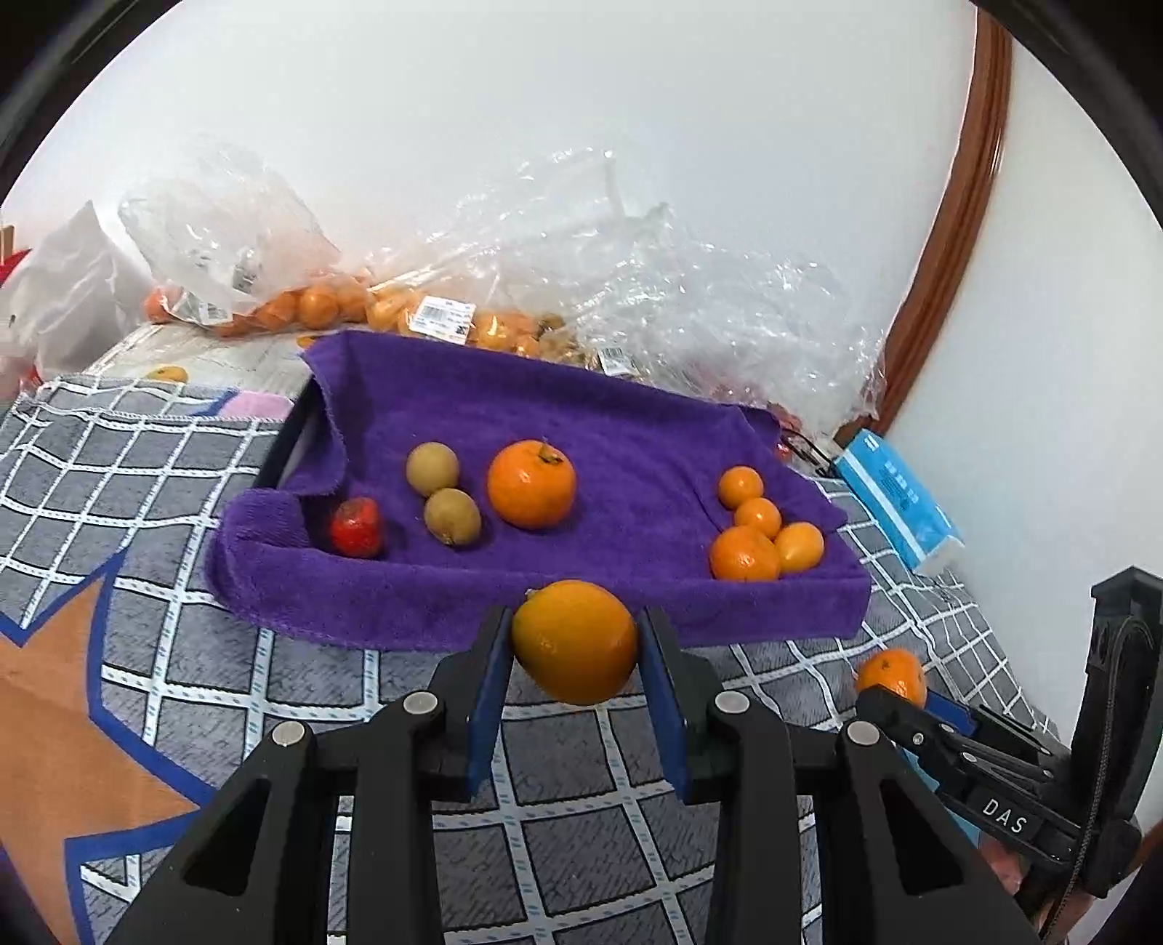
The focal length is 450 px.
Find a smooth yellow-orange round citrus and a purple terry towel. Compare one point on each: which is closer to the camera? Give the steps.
Smooth yellow-orange round citrus: at (575, 637), depth: about 10.3 cm
Purple terry towel: at (652, 454), depth: about 32.6 cm
Comparison: 10.3 < 32.6
Closer: smooth yellow-orange round citrus
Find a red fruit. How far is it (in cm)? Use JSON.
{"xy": [357, 523], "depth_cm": 15.8}
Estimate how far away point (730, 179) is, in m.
0.391
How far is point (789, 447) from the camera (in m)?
0.428
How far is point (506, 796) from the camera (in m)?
0.119
